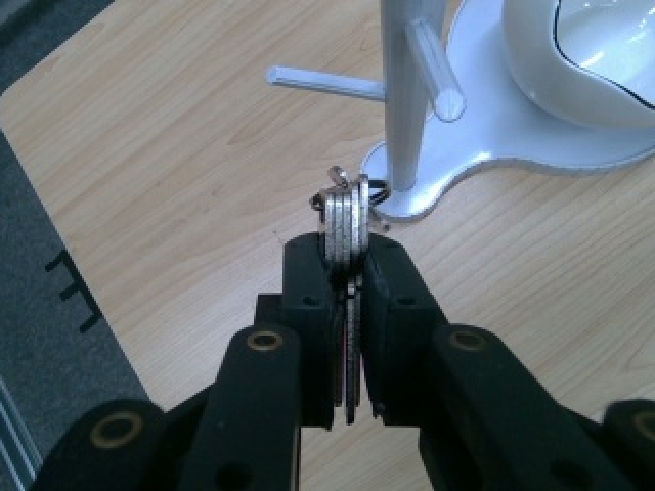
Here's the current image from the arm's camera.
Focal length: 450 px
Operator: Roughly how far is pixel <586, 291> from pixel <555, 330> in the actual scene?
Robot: 0.032 m
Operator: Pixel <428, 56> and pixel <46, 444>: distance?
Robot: 1.208 m
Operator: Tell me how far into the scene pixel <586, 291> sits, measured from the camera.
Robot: 0.296 m
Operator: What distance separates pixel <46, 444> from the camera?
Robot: 0.975 m
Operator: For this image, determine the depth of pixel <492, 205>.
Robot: 0.312 m
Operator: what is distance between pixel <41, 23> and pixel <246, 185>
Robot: 1.174 m
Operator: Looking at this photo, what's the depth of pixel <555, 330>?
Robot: 0.295 m
